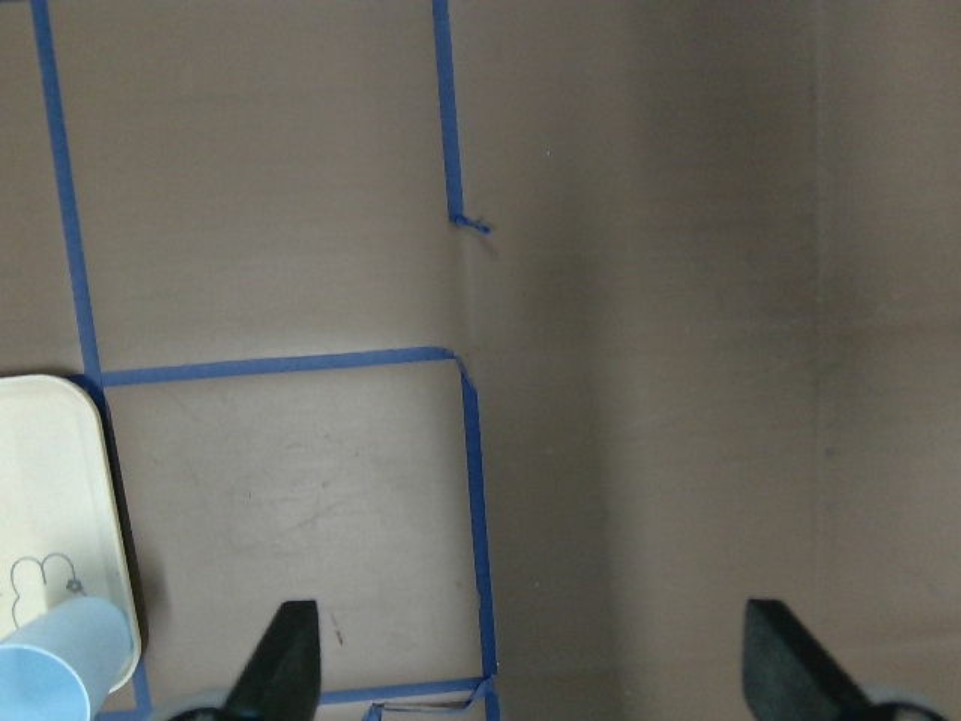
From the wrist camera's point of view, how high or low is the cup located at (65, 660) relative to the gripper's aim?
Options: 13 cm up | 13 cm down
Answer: 13 cm down
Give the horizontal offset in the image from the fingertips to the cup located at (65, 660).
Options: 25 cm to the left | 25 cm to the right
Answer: 25 cm to the left
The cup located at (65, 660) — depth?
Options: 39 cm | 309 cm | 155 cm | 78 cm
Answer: 39 cm
